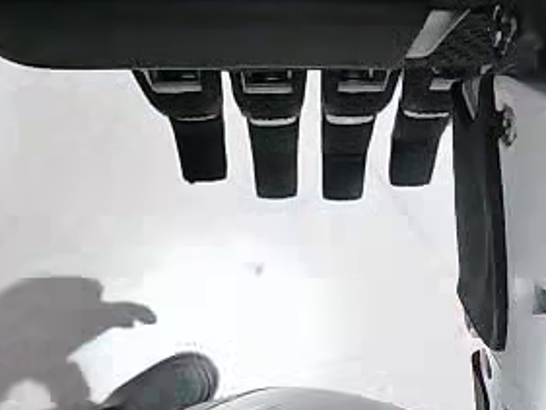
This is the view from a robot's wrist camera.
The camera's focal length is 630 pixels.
Operator: Estimate depth: the spot at pixel (113,166). Tell me briefly.
Robot: About 67.0 centimetres from the camera.
Operator: Could you tell me how far apart the spot at pixel (325,315) and the spot at pixel (117,335) really are? Tell me briefly.
Robot: roughly 22.9 centimetres
Operator: How far off is the spot at pixel (16,317) from the spot at pixel (113,166)? Answer in a sentence.
Robot: That's roughly 17.8 centimetres.
Operator: What's the depth of the spot at pixel (193,226) in this frame? Tell me briefly.
Robot: Somewhere near 68.8 centimetres.
Operator: Quick one: depth of the spot at pixel (123,173)? Tell me briefly.
Robot: About 67.2 centimetres from the camera.
Operator: what depth is the spot at pixel (16,317) at
Tell me briefly.
Robot: 63.6 centimetres.
